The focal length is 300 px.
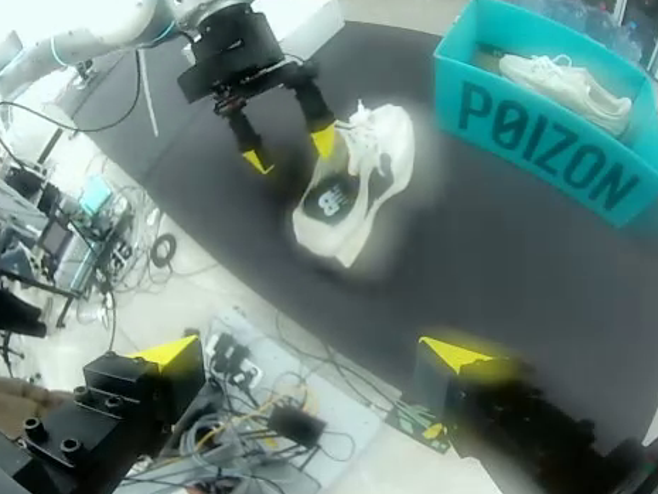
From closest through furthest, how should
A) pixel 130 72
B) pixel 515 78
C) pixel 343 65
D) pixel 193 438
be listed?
pixel 515 78, pixel 343 65, pixel 193 438, pixel 130 72

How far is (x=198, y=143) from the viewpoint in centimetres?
62.3

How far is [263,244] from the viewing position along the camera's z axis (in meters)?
0.488

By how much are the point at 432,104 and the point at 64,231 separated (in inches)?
82.20

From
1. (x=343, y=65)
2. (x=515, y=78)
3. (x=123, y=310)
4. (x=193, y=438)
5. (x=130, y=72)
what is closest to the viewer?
(x=515, y=78)

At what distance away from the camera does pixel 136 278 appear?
59.75 inches

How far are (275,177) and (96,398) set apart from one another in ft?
1.650

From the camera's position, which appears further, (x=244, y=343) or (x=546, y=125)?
(x=244, y=343)

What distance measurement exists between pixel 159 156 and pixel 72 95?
167.8cm

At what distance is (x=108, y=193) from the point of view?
171.7 cm

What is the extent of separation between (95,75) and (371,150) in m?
1.997

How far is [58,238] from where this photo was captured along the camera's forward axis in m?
1.341

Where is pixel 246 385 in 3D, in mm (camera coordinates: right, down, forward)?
(-308, 536, 1033)

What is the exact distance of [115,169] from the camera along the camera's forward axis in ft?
6.391

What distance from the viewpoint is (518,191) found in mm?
406

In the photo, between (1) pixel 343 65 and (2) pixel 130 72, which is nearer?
(1) pixel 343 65

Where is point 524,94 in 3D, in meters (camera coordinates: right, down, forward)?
(0.263, -0.197, 0.296)

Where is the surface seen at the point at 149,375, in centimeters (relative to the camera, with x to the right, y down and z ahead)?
(-4.9, 3.7, 6.7)

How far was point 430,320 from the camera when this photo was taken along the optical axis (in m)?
0.386

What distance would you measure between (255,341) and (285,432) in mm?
377

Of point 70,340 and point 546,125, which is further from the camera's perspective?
point 70,340

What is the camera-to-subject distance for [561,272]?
1.148 ft

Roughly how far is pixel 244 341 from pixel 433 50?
115.5cm
